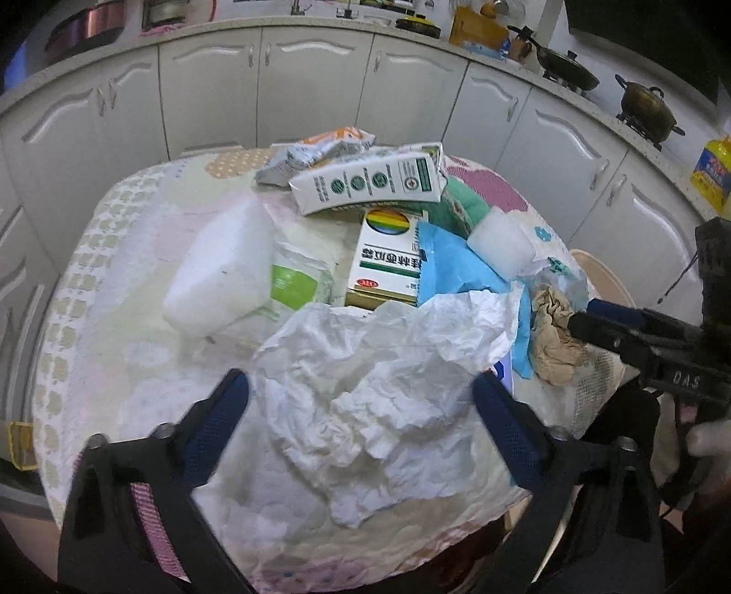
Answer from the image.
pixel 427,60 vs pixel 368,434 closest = pixel 368,434
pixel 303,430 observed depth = 0.12 meters
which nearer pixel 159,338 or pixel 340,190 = pixel 159,338
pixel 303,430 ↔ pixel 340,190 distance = 0.17 meters
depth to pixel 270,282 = 0.14 meters
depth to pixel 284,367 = 0.13 meters
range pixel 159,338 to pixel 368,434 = 0.14 meters
